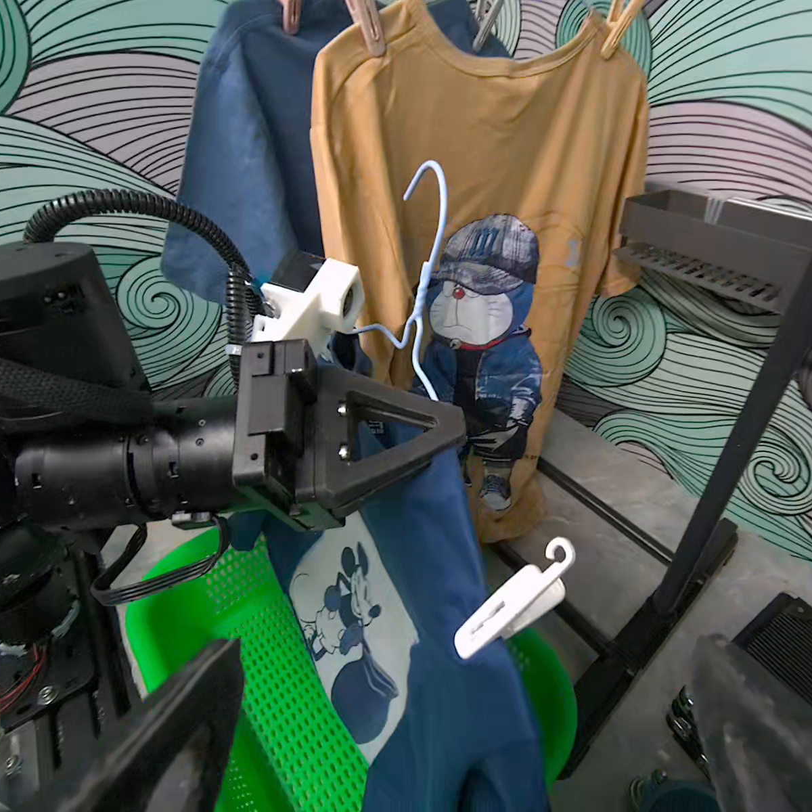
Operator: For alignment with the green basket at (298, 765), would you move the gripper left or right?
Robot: Should be left.
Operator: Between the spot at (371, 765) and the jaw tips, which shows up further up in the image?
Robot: In the image, the jaw tips appear further up.
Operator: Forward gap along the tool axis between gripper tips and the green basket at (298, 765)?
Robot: Something like 0.165 metres.
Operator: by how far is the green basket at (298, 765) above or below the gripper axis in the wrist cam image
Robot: It's 0.365 metres down.
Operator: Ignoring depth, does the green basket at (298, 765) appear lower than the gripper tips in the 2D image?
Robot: Yes.
